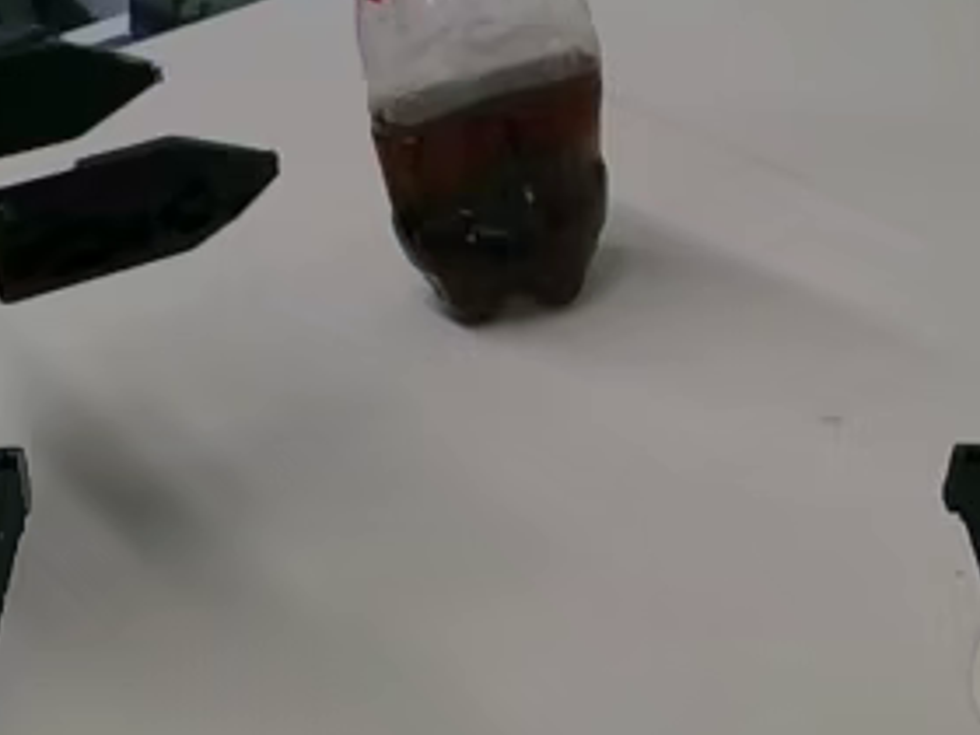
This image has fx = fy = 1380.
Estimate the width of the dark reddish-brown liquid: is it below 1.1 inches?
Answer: no
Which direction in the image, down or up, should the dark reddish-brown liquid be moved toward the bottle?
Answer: up
